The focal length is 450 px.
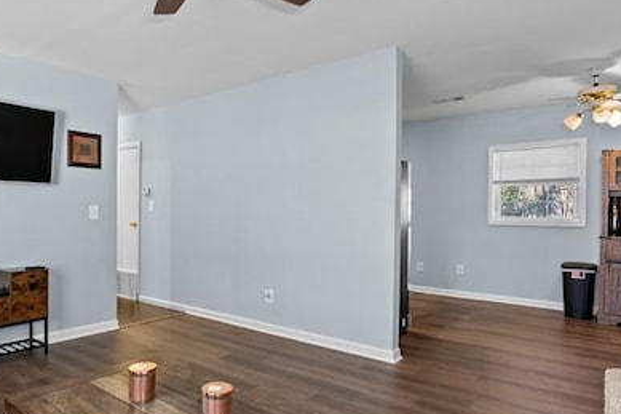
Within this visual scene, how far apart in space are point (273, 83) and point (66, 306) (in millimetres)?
2930

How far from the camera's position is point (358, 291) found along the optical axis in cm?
393

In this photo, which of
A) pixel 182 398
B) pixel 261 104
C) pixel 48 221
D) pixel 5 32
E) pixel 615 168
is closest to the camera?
pixel 182 398

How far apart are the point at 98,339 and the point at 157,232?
1.77 metres

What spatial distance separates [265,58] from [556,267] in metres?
4.48

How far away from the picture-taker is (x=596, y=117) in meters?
4.60

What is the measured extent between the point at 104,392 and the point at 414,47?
3.30m

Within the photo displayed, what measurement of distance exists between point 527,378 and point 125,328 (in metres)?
3.59

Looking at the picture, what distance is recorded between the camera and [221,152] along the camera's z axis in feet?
16.1

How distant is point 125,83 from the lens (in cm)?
450

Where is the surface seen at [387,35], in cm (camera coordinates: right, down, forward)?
(55, -128, 350)

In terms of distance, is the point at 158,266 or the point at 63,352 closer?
the point at 63,352

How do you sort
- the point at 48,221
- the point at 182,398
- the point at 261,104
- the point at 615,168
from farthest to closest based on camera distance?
the point at 615,168
the point at 261,104
the point at 48,221
the point at 182,398

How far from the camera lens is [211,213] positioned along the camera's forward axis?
4.96 m

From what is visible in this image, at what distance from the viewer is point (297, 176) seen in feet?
14.2

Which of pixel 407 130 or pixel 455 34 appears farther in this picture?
pixel 407 130

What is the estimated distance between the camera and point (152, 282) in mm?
5537

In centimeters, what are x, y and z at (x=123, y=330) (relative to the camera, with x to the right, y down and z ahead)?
(-190, 124, 433)

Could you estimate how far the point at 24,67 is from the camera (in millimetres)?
3691

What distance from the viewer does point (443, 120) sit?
268 inches

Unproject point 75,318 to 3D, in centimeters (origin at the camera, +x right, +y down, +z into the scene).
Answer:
(-224, 107, 402)

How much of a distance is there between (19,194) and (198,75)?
197 centimetres

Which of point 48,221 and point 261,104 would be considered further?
point 261,104
